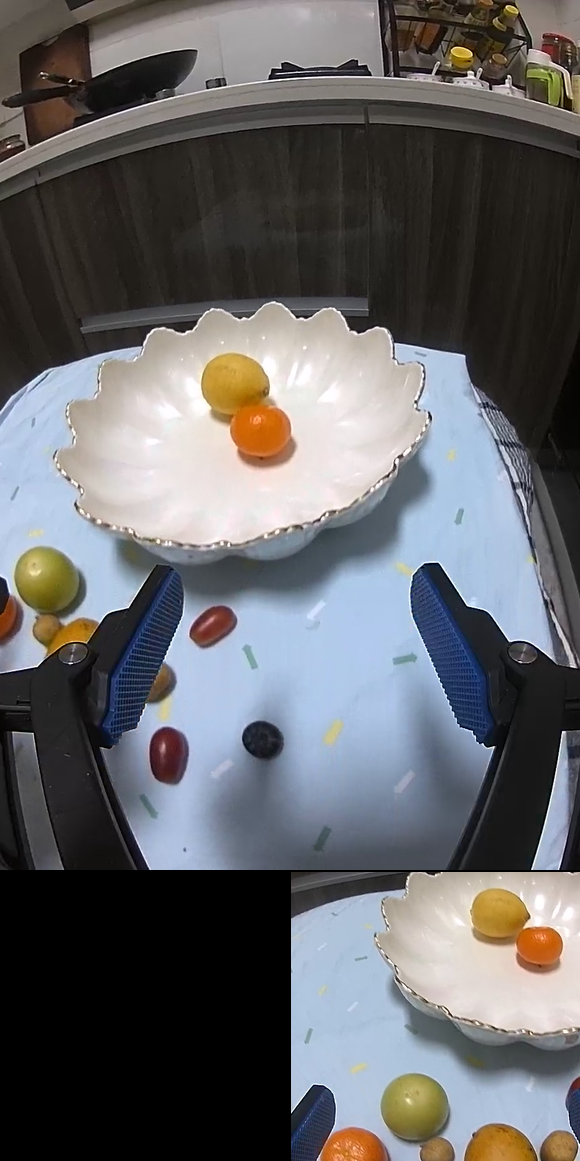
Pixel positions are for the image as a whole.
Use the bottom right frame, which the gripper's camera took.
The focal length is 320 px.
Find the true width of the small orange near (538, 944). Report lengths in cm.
4.7 cm

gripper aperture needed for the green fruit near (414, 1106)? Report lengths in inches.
1.8 in

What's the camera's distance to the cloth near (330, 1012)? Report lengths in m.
0.299 m

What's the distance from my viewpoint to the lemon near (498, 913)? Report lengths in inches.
12.6 in

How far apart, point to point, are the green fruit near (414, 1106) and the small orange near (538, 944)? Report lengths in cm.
19.2 cm

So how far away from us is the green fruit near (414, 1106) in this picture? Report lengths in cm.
19.8 cm

